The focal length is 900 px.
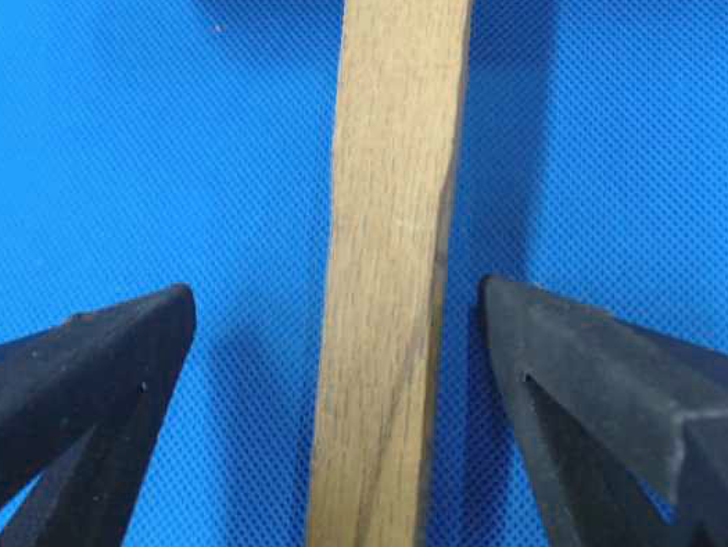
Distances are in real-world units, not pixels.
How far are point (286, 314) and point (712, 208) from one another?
0.251 ft

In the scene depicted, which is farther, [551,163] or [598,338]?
[551,163]

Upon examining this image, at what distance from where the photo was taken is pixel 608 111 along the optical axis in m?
0.163

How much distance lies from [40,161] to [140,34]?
0.033m

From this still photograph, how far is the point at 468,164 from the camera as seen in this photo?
16.4cm

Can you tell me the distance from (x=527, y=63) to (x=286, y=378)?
0.073 meters

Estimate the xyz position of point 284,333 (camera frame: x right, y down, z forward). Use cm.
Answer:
(-1.4, 1.1, 16.2)

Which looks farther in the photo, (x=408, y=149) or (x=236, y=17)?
(x=236, y=17)

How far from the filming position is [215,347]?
0.164m

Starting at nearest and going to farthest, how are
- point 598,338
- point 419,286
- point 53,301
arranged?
point 598,338 < point 419,286 < point 53,301

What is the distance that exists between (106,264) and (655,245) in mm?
101

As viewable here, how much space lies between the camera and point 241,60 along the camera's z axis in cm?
17.9

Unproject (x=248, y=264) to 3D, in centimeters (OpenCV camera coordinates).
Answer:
(-2.1, -0.2, 16.8)

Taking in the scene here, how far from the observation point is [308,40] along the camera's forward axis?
0.577ft

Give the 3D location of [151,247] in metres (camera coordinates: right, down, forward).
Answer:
(-0.041, -0.005, 0.172)

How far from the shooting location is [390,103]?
151mm

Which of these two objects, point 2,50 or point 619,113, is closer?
point 619,113

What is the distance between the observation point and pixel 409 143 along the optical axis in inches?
5.87

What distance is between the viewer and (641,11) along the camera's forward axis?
0.546 ft

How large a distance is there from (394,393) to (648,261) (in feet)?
0.163

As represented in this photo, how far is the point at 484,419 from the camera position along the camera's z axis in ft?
0.490

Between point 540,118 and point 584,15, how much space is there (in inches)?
0.86

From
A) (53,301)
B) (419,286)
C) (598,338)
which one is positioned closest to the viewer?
(598,338)
